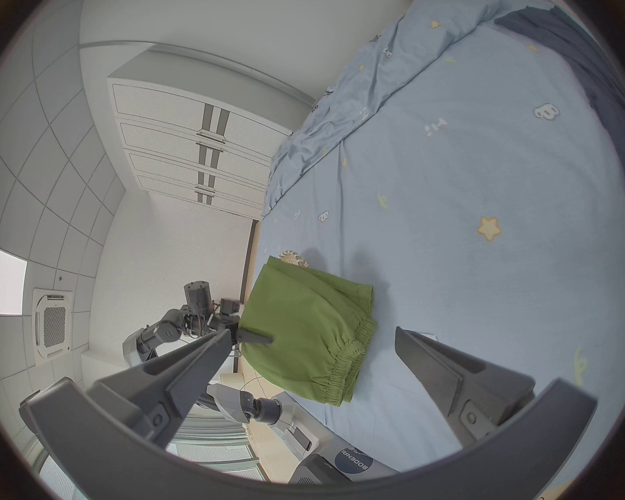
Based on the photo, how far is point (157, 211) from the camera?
2.617 meters

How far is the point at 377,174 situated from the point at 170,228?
366.2 cm

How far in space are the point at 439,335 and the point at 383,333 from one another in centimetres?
10.9

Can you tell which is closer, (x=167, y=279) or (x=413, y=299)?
(x=413, y=299)

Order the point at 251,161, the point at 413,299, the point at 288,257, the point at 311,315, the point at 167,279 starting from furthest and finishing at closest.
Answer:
the point at 167,279 > the point at 251,161 > the point at 288,257 > the point at 311,315 > the point at 413,299

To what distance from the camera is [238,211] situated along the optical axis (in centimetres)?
231.9

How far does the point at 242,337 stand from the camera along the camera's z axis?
1.016 ft

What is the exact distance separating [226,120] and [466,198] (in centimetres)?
143.4

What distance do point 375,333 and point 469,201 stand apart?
0.292 meters

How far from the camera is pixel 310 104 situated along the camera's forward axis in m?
1.325

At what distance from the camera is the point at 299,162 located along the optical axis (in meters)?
0.789

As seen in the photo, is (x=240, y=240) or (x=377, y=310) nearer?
(x=377, y=310)

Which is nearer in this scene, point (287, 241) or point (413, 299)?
point (413, 299)

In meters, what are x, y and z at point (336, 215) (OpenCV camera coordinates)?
(0.072, -0.104, 0.520)

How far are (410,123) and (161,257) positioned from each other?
3.811m

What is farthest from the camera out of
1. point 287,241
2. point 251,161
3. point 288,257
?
point 251,161

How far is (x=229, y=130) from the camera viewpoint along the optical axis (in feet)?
3.580

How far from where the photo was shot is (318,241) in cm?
57.3

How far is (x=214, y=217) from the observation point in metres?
3.166

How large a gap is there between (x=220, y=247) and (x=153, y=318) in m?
1.872

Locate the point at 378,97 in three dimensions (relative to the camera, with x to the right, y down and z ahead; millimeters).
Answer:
(203, -459, 411)

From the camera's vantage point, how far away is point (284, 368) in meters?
0.304

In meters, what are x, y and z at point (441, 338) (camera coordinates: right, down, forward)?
(0.198, 0.136, 0.218)
